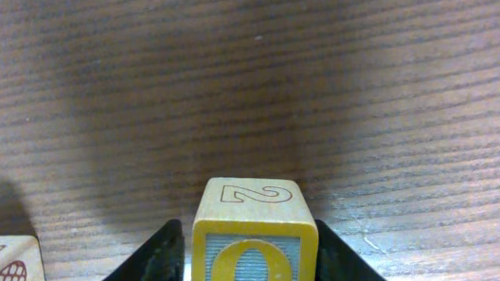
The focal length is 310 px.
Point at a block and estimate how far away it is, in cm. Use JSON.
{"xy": [255, 228], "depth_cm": 7.3}
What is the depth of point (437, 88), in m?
0.095
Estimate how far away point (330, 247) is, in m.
0.075
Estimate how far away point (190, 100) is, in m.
0.097
